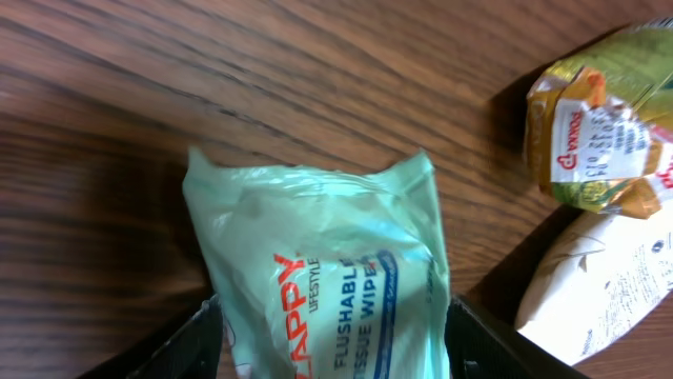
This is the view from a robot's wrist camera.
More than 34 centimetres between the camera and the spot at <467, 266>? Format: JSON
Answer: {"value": false}
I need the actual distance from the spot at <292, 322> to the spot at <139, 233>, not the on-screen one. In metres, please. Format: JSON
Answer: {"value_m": 0.048}
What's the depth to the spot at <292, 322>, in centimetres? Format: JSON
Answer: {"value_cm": 8.9}
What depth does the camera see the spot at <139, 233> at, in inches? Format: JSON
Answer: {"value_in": 3.6}
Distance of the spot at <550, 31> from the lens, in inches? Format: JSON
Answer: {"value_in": 6.5}
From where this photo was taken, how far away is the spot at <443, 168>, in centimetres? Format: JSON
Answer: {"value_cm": 14.1}
